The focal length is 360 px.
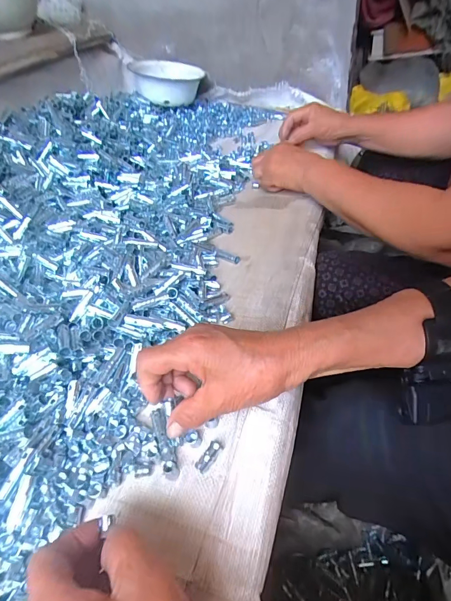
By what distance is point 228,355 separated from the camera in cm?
26.5

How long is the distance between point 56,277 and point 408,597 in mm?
645

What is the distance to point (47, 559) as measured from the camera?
19.5cm

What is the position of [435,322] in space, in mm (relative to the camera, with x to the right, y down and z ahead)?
(158, 16, 273)

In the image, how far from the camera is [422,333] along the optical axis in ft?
0.90

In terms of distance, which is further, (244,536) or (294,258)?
(294,258)

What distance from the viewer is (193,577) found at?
0.768 feet

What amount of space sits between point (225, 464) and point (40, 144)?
24.68 inches

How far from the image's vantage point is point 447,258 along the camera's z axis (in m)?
0.40

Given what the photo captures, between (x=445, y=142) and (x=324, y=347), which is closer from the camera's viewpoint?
(x=324, y=347)

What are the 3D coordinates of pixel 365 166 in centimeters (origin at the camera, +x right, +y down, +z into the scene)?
(27.3, -26.2, 70.8)

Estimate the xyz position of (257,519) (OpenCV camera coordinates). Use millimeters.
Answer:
(23, 153, 254)

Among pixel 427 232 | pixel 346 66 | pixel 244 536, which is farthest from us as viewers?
pixel 346 66

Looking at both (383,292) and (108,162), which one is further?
(108,162)

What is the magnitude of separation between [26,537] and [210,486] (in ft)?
0.46

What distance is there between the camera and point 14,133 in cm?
63.7

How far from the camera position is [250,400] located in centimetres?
26.8

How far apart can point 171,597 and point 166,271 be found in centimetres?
30.3

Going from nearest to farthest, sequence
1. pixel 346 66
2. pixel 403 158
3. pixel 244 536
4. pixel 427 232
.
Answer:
1. pixel 244 536
2. pixel 427 232
3. pixel 403 158
4. pixel 346 66

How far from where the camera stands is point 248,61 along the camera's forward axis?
0.93m

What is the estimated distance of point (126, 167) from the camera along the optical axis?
659 mm

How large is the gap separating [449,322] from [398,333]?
0.124ft

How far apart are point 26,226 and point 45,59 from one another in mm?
393
